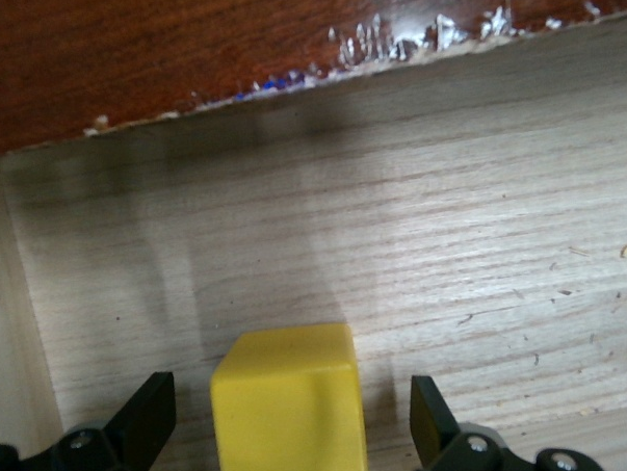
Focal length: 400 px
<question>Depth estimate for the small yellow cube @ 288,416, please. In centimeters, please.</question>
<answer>Around 13.0 cm</answer>
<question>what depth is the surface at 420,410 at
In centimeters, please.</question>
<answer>Around 13.0 cm</answer>
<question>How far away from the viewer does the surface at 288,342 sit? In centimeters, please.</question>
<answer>Around 15.6 cm</answer>
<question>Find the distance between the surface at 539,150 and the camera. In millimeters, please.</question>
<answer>Around 170 mm</answer>
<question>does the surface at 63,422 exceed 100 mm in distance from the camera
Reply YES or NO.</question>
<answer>YES</answer>
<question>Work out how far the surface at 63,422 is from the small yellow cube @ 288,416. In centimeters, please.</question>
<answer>Around 12.3 cm</answer>
